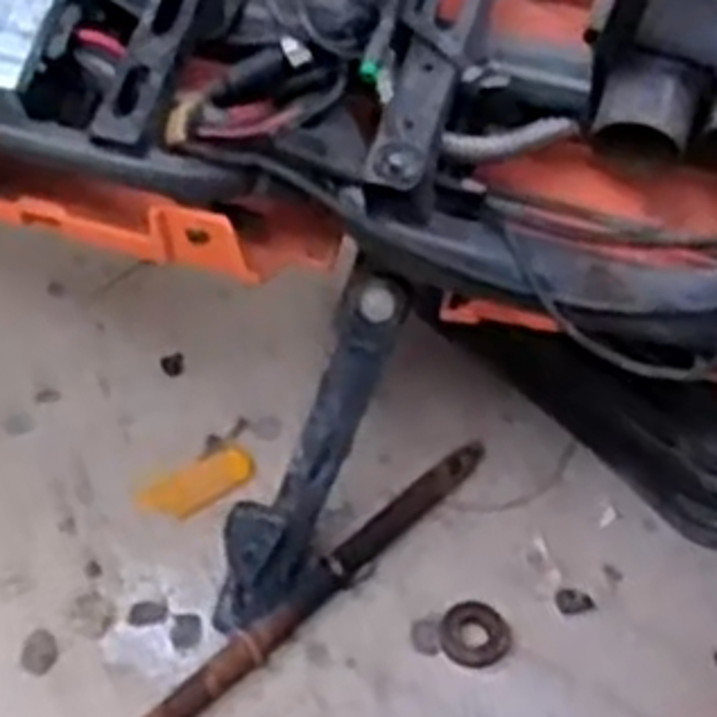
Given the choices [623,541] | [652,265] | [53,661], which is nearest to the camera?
[652,265]

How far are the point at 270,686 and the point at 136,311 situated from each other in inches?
9.60

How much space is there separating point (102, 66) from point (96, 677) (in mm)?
291

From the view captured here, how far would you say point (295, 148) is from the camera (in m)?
0.643

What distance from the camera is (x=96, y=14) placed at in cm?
69.3

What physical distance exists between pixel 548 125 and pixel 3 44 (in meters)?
0.242

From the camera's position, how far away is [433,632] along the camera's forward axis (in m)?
0.758

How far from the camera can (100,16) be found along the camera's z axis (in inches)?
27.42

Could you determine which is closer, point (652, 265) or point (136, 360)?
point (652, 265)

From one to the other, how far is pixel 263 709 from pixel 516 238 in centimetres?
26.5

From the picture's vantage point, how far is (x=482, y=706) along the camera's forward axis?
0.735 meters

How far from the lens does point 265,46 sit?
67.0 centimetres

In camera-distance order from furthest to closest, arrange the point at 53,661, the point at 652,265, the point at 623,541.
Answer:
the point at 623,541 → the point at 53,661 → the point at 652,265

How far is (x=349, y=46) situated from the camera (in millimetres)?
653

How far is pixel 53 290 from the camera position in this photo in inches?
34.22

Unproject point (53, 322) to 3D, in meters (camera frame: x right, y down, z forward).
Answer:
(-0.174, -0.021, 0.856)

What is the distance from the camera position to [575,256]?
2.059ft

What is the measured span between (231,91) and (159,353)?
0.733 ft

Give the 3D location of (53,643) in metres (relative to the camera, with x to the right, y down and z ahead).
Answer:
(-0.151, 0.141, 0.734)

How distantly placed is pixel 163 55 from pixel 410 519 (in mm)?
280

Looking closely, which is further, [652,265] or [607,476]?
[607,476]

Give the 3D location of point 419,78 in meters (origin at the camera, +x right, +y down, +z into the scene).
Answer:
(0.025, -0.117, 0.642)
